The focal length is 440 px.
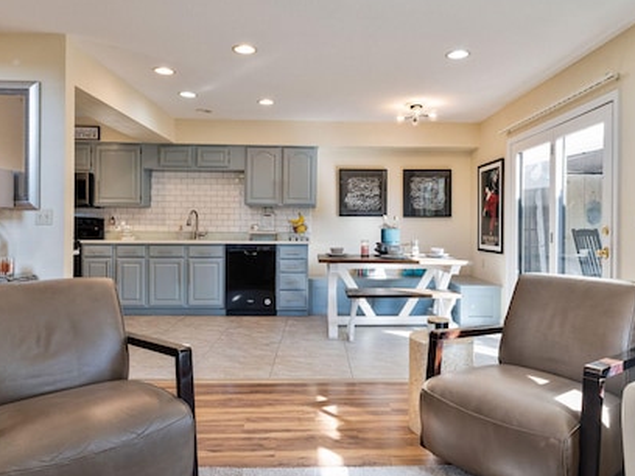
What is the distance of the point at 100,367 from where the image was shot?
1.99 m

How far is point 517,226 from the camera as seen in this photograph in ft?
15.1

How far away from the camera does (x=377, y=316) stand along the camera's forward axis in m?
4.81

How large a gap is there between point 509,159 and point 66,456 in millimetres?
4529

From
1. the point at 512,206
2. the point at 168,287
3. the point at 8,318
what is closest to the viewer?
the point at 8,318

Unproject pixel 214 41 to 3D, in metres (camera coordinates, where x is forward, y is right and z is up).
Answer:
(3.12, -0.73, 1.40)

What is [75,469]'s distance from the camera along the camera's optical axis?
147cm

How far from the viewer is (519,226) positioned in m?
4.59

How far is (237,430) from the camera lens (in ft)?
8.05

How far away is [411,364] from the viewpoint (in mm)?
2491

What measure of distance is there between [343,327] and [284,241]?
54.2 inches

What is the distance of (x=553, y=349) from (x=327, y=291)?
122 inches

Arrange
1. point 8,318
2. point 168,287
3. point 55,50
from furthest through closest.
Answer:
point 168,287, point 55,50, point 8,318

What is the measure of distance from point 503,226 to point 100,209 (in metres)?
5.11

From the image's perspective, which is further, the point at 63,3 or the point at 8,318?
the point at 63,3

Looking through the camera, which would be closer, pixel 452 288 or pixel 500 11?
pixel 500 11

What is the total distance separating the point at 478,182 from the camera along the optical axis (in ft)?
18.6

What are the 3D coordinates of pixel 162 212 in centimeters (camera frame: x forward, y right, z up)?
(603, -208, 35)

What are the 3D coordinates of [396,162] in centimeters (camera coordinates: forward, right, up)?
(602, 109, 104)

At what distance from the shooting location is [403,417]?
258 cm

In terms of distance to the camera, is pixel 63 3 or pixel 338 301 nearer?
pixel 63 3

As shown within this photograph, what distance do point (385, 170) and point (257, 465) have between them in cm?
455

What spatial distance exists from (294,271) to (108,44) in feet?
10.3
